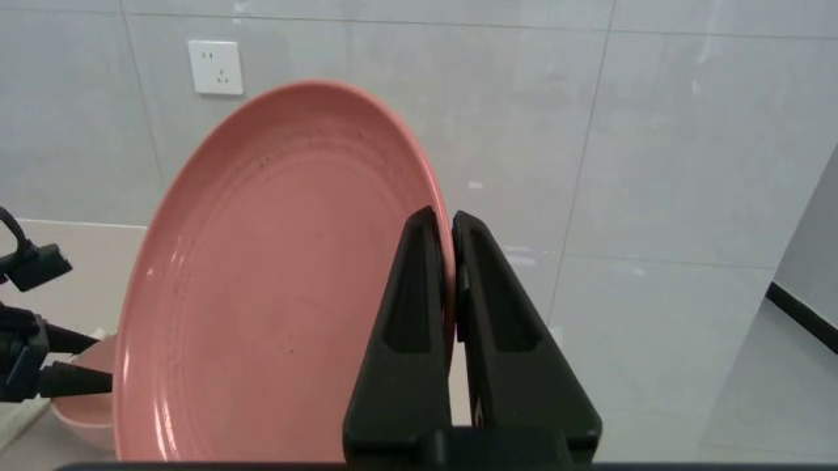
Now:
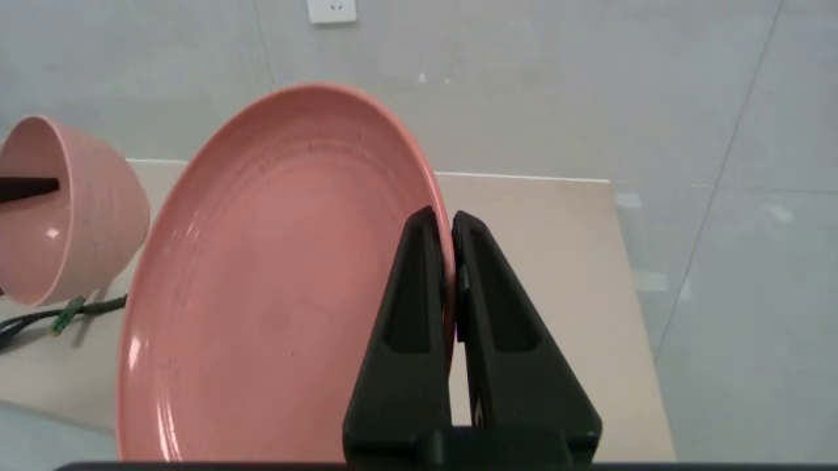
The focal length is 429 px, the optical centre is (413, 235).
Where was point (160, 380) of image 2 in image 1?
moved
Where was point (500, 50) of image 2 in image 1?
hidden
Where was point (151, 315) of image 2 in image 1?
moved
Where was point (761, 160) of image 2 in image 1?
[591, 234]
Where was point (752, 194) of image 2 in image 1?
[588, 262]
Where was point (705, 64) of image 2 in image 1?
[542, 157]
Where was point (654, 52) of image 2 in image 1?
[503, 145]
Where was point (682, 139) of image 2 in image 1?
[531, 216]
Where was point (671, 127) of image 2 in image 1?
[521, 206]
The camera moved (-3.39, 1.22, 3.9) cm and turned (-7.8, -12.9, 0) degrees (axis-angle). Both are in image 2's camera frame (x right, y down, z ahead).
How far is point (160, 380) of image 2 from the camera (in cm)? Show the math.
Same point in image 1: it moved, so can't triangulate
Estimated depth ≈ 16.9 cm
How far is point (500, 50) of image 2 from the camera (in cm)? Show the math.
Same point in image 1: hidden, so can't triangulate
Estimated depth ≈ 61.1 cm
